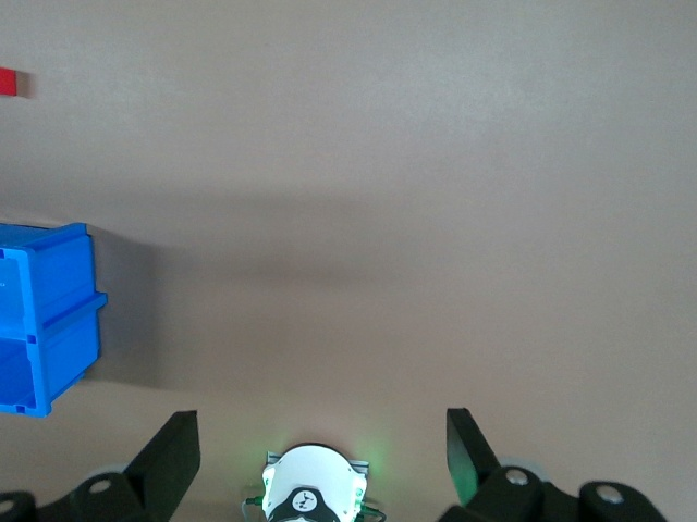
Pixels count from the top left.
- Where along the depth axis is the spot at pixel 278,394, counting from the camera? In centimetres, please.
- From the lens, the spot at pixel 278,394 is about 73.3 centimeters away.
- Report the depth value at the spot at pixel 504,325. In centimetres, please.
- The image puts the spot at pixel 504,325 at a depth of 66.1 centimeters.
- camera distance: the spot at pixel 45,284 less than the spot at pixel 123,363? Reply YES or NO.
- YES
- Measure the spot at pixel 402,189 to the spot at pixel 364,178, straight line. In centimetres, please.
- The spot at pixel 402,189 and the spot at pixel 364,178 sit about 5.8 centimeters from each other.
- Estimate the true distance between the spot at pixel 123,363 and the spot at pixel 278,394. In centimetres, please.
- From the spot at pixel 123,363 to the spot at pixel 278,394 it is 28.1 centimeters.
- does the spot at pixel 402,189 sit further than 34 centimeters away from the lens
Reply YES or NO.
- YES
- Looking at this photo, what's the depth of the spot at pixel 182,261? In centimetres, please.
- From where the picture was taken, the spot at pixel 182,261 is about 67.5 centimeters away.
